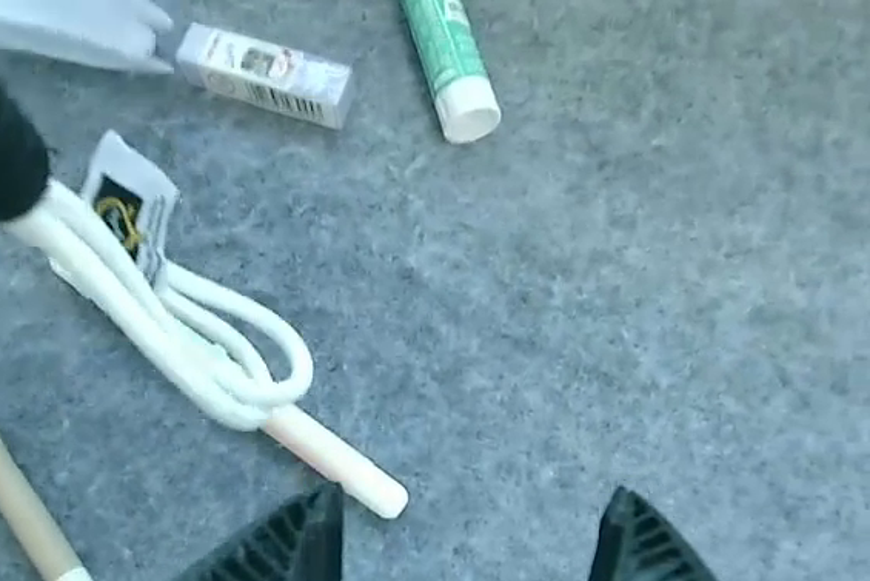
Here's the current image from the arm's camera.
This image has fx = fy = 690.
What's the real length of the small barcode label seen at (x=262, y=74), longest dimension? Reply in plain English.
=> I'd guess 6.2 centimeters.
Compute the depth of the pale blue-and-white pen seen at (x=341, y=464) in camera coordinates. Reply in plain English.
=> Roughly 20.8 centimeters.
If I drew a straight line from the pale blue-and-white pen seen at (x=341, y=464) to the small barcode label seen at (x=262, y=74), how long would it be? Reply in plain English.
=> I'd say 13.3 centimeters.
